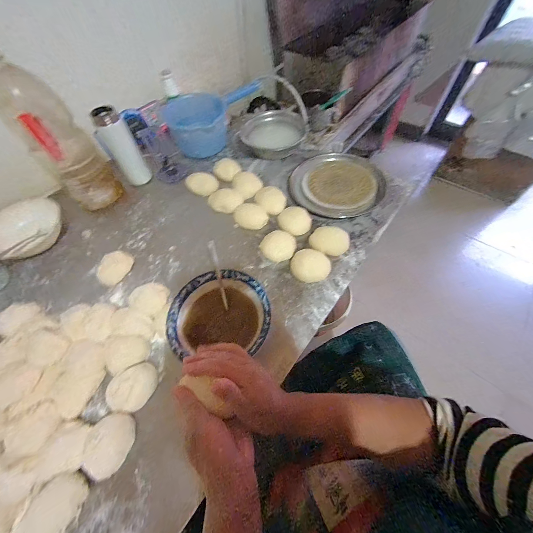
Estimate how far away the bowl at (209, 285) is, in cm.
42.5
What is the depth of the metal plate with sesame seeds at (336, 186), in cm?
60.8
